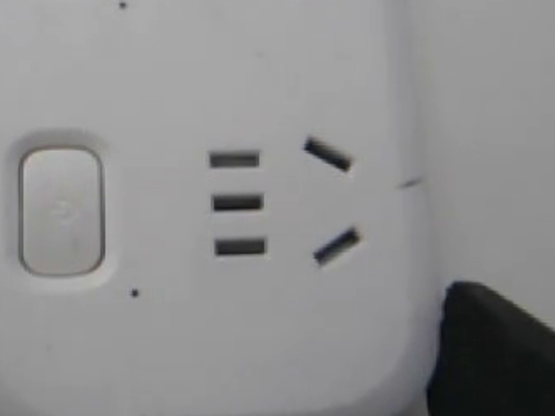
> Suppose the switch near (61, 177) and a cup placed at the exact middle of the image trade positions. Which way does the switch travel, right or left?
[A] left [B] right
B
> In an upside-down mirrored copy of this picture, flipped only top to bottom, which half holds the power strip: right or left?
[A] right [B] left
B
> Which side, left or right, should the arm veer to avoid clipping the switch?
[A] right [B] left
A
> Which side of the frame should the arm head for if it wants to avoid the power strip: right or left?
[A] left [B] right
B
